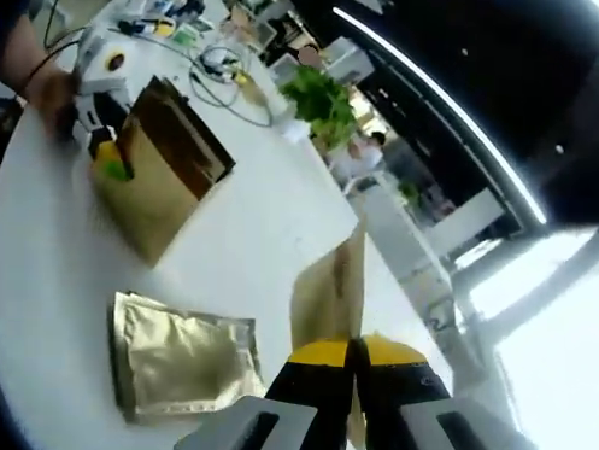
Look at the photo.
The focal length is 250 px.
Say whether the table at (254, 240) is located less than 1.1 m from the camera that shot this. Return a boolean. true
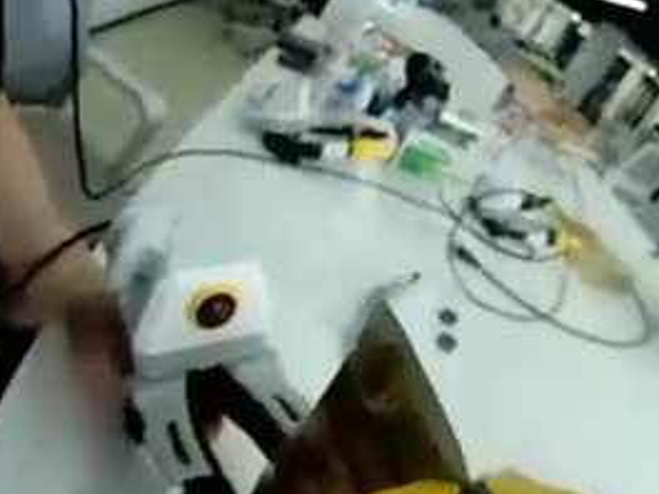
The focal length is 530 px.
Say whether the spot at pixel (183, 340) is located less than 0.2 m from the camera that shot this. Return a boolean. false
